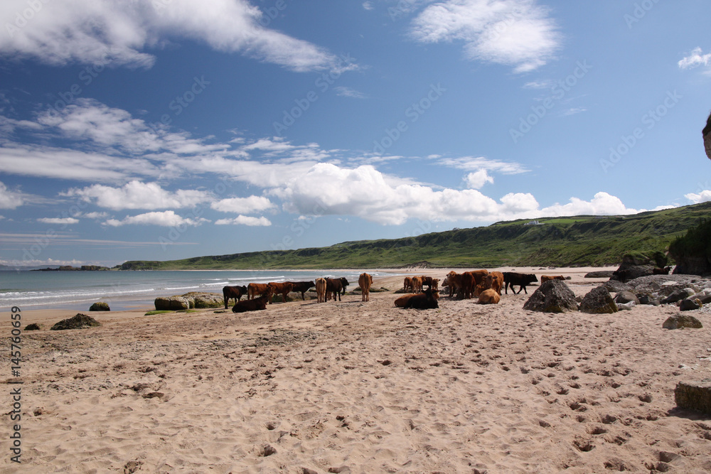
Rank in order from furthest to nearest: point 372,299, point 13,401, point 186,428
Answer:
point 372,299
point 13,401
point 186,428

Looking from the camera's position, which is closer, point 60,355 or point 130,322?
point 60,355

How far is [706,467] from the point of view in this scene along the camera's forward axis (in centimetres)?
348

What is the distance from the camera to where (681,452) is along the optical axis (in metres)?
3.77

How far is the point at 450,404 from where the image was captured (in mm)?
5438

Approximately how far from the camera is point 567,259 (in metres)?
63.2

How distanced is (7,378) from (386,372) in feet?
24.3

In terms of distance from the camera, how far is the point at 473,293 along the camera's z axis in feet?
67.8

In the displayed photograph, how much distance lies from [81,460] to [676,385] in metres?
7.73

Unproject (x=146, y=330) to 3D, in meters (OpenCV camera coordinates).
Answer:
(-7.66, 3.45, 13.17)

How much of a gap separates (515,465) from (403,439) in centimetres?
129

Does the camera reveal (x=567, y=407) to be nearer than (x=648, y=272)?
Yes

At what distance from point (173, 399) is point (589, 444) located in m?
5.92

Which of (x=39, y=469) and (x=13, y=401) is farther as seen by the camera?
(x=13, y=401)

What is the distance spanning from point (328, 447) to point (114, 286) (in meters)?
62.6

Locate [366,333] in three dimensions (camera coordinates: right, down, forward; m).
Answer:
(0.34, 2.94, 10.92)

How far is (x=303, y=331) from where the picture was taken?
1133cm

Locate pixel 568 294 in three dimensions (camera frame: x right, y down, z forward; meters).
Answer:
(8.43, 2.28, 14.20)

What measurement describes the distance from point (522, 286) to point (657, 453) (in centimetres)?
1995

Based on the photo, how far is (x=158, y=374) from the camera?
7.09 meters

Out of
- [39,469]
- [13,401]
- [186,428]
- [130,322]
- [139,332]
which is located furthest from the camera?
[130,322]

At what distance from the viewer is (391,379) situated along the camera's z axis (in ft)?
21.8

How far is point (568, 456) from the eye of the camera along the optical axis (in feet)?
12.9
